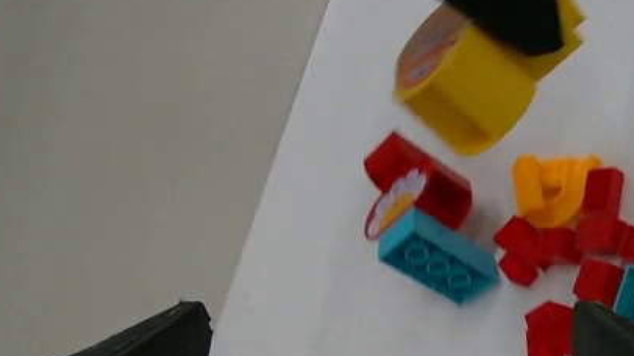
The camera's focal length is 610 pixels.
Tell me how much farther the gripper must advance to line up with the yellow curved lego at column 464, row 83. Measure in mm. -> 79
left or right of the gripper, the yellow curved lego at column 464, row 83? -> right
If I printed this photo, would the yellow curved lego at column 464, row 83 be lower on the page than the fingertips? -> no
